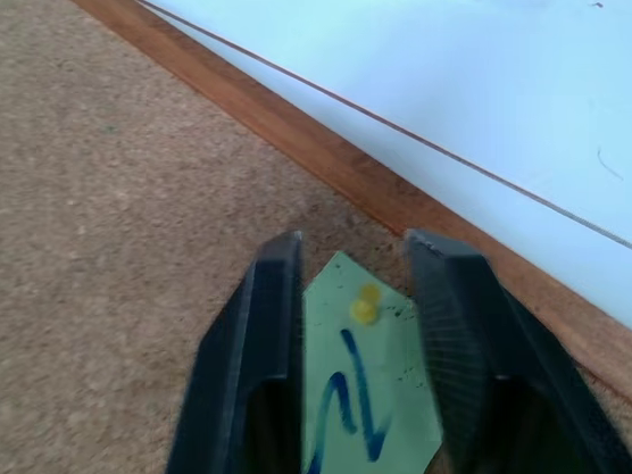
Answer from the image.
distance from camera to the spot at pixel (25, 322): 0.123 meters.
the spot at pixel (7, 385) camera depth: 0.115 meters.
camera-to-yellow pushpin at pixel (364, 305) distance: 0.132 meters.
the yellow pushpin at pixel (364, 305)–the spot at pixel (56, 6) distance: 0.194 meters.
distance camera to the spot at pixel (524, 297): 0.135 meters.
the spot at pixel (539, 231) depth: 0.153 meters.
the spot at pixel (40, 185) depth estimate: 0.146 meters.
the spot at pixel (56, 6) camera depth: 0.195 meters.
